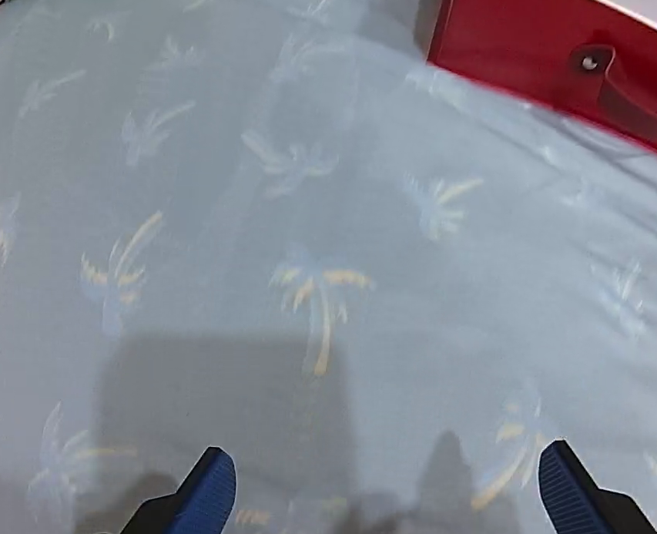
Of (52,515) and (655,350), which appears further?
(655,350)

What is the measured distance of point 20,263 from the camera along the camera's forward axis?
0.190 metres

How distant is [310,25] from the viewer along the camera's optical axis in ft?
1.003

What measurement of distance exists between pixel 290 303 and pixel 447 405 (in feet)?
0.242

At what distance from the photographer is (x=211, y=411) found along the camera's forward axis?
164mm

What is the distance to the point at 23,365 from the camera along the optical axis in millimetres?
165

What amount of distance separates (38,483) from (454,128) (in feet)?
0.878

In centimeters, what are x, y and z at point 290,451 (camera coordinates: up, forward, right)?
(-6.4, 15.8, -1.4)

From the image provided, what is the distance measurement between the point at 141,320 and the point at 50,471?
71mm

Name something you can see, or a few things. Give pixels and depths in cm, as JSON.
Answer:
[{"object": "blue bed sheet", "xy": [230, 221], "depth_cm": 21.0}]

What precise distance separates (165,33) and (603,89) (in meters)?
0.293

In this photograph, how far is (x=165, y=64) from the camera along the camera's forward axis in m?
0.276

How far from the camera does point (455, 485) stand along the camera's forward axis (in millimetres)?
154

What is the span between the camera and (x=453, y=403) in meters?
0.172

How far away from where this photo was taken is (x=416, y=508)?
149 mm

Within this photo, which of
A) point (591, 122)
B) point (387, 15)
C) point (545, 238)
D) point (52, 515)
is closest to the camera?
point (52, 515)

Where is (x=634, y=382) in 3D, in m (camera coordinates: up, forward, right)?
(-0.051, 0.182, 0.141)
